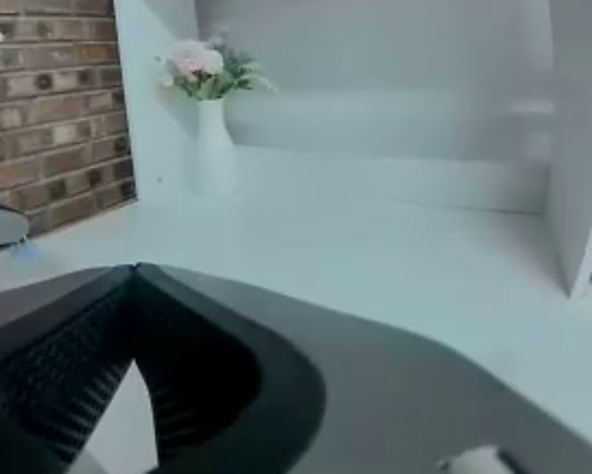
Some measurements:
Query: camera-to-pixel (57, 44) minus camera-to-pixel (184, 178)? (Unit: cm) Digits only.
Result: -27.8
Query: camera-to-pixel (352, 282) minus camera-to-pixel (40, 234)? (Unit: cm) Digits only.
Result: -12.3
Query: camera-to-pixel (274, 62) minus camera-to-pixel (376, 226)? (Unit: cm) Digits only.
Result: 13.5
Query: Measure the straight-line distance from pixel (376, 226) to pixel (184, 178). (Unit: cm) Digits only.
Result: 42.7
